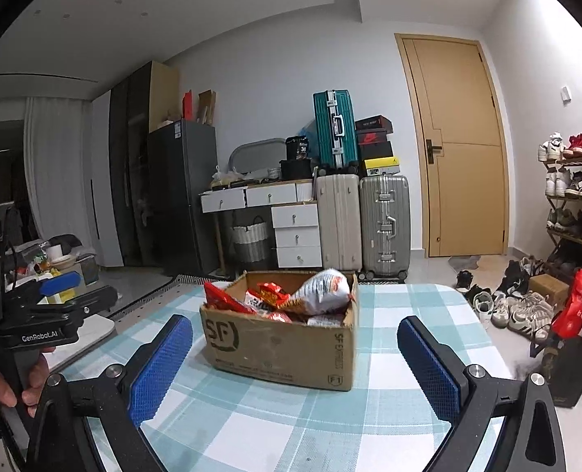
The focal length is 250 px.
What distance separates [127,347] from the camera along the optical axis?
33.7 centimetres

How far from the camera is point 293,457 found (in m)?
0.158

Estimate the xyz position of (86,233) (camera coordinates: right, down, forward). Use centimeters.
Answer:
(-251.2, -7.3, 234.1)

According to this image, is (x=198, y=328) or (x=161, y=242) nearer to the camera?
(x=198, y=328)

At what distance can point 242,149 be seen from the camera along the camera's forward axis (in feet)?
6.773

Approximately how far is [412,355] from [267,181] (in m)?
1.804

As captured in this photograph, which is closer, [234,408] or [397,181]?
[234,408]

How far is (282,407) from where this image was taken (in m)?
0.223

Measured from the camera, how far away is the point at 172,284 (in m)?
1.885

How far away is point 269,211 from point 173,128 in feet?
3.567

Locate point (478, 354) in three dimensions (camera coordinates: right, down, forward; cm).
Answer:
(24.9, 15.4, 23.6)

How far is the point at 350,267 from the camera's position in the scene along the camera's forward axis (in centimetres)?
164.2

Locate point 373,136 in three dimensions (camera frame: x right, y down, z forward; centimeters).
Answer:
(56.6, -69.3, 157.2)

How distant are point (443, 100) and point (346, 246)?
152.7 cm

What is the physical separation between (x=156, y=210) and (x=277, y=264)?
1219 mm

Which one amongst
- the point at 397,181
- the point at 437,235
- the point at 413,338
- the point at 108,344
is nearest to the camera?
the point at 413,338

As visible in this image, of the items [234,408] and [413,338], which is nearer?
[413,338]

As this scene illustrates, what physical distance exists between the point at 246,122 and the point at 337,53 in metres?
1.055

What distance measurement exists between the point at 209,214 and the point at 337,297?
1.919 m

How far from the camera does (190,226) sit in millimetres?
1919

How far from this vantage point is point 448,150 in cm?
167.4

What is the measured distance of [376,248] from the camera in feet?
5.075

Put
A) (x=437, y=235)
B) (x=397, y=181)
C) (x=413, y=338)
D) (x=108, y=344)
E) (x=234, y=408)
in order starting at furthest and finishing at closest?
(x=437, y=235)
(x=397, y=181)
(x=108, y=344)
(x=234, y=408)
(x=413, y=338)
